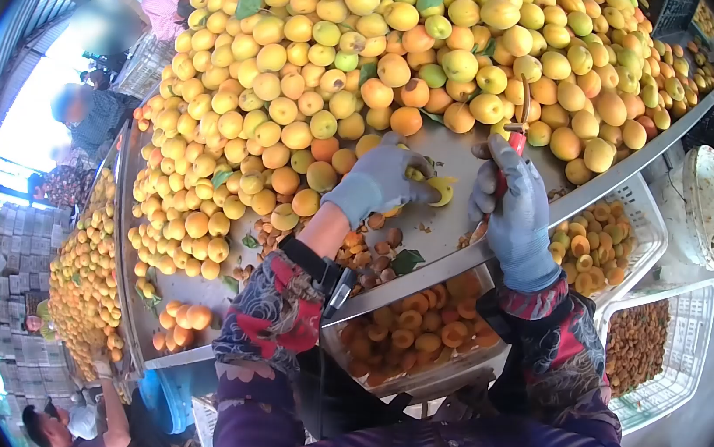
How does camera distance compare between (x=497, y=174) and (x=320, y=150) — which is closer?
(x=497, y=174)

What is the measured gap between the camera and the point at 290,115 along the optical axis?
1.292 feet

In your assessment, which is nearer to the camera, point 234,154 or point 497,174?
point 497,174

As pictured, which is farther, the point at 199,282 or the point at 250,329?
the point at 199,282

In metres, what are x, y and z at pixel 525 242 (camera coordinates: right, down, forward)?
(0.147, 0.016, 0.202)

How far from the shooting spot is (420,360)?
1.612 ft

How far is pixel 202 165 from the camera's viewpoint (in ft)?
1.482

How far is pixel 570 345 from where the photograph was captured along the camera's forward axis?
0.617ft

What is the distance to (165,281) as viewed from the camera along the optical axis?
57.6 centimetres

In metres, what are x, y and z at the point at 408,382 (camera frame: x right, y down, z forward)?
(0.102, 0.315, 0.461)

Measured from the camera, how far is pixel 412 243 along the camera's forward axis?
37.7 cm

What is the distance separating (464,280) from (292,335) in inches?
15.37

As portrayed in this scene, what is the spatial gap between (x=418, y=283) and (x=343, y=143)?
10.06 inches

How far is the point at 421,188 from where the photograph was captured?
1.063ft

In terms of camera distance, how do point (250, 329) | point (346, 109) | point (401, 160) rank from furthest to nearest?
point (346, 109) > point (401, 160) > point (250, 329)

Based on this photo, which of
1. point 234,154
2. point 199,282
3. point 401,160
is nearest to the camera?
point 401,160

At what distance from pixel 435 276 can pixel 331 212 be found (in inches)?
5.65

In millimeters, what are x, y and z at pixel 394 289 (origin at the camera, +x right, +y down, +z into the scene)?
(46, 80, 321)

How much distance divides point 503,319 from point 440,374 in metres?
0.257

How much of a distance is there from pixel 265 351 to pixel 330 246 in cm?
12.6

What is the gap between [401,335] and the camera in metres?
0.517

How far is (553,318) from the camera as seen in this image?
0.657ft

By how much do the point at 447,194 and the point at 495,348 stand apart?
323 mm
